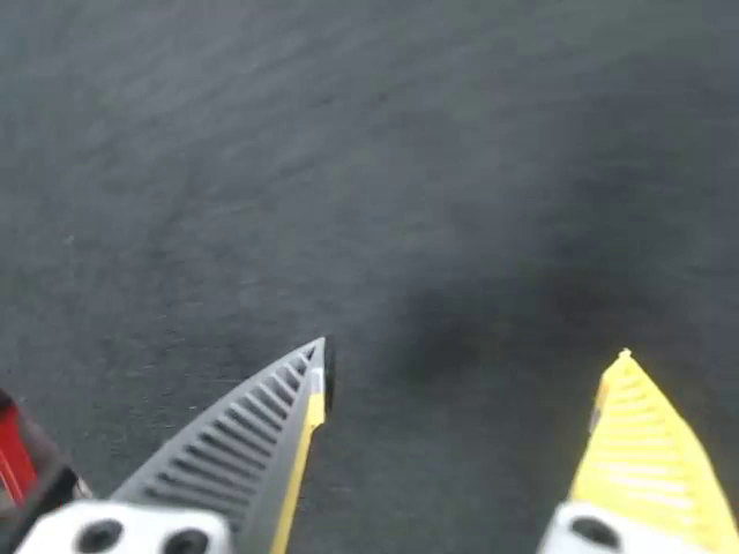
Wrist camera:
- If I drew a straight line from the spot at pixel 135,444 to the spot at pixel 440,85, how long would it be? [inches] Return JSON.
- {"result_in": 6.9}
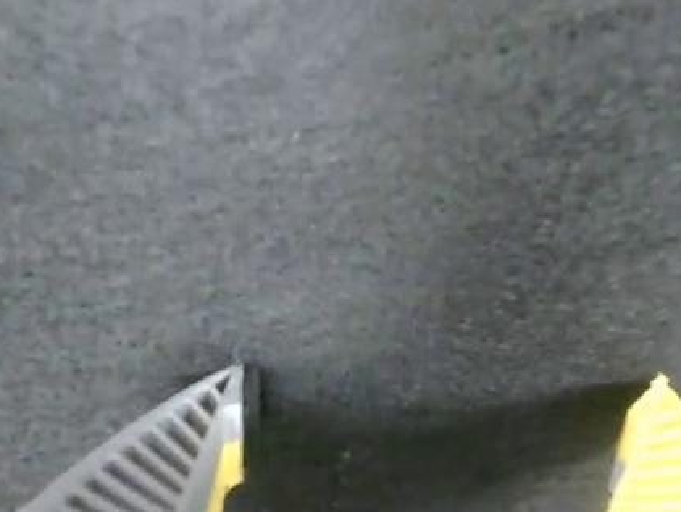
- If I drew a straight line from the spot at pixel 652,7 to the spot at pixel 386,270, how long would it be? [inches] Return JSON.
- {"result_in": 1.8}
